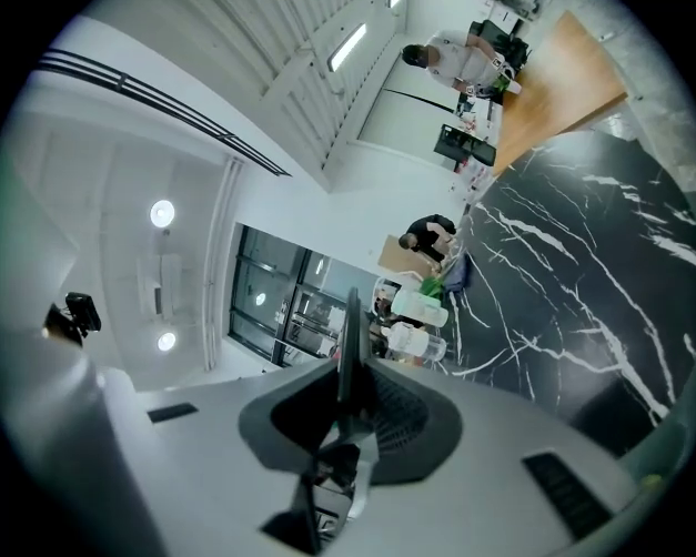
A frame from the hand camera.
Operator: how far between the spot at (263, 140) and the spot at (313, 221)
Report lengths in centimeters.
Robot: 189.6
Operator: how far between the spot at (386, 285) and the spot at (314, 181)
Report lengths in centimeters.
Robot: 230.0
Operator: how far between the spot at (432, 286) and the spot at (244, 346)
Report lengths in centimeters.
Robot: 550.6
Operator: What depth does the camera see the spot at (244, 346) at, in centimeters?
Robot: 440.9
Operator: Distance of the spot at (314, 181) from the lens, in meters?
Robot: 2.558
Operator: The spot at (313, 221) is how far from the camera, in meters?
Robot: 3.214
